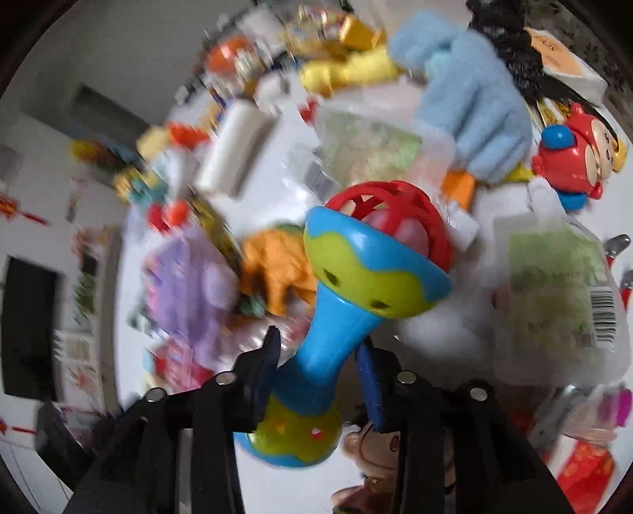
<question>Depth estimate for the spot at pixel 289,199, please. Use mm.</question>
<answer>181 mm.</answer>
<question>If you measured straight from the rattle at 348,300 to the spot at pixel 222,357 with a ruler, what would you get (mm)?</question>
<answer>109 mm.</answer>
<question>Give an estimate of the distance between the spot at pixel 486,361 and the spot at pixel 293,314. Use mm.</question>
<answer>119 mm.</answer>
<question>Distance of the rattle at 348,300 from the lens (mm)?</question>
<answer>73 mm.</answer>
